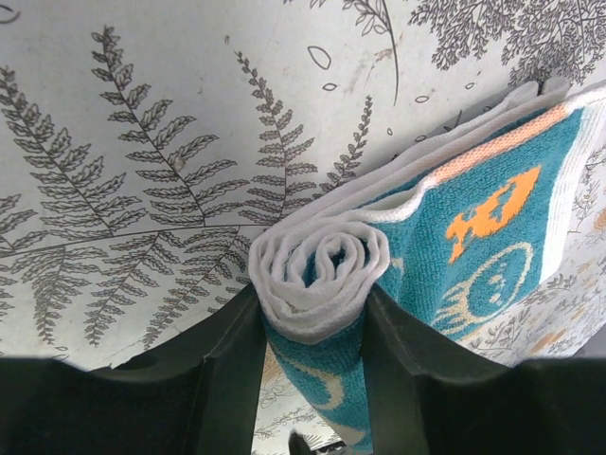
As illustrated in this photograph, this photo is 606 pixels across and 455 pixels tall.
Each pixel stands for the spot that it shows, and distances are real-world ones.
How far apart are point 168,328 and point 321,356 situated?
0.175 ft

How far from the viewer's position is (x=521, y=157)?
0.150 meters

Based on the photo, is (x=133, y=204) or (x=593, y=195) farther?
(x=593, y=195)

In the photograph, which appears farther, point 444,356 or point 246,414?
point 246,414

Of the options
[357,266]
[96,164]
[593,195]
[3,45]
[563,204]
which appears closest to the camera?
[3,45]

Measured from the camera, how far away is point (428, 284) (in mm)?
164

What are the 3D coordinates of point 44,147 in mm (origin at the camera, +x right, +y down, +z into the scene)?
(-55, -17, 88)

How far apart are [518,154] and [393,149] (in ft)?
0.161

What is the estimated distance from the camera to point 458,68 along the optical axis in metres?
0.133

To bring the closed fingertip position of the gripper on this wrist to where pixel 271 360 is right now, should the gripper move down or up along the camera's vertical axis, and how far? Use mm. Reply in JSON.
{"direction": "down", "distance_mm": 40}

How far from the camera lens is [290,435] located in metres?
0.250

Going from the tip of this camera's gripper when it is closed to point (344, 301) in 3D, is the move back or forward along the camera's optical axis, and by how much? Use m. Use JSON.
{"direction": "back", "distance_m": 0.028}

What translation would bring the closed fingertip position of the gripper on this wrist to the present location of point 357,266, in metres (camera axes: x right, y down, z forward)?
(0.013, -0.009, -0.024)

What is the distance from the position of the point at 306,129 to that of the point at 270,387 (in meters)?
0.135

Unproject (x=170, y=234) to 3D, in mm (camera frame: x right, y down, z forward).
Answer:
(-38, 2, 118)

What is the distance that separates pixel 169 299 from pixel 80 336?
0.027 m

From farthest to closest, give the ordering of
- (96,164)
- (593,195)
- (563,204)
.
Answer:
(593,195) > (563,204) > (96,164)

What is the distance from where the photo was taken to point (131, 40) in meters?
0.084

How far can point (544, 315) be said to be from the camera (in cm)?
38.6

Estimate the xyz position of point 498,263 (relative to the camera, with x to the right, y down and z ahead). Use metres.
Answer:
(0.096, 0.018, 0.195)

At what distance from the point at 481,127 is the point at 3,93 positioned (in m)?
0.139

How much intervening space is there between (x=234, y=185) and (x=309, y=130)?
27mm

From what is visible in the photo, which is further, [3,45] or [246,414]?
[246,414]

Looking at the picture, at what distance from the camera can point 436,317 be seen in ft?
0.642

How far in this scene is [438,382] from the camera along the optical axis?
0.161ft

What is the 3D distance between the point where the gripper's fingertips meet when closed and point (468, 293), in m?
0.093

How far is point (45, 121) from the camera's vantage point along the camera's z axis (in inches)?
3.39
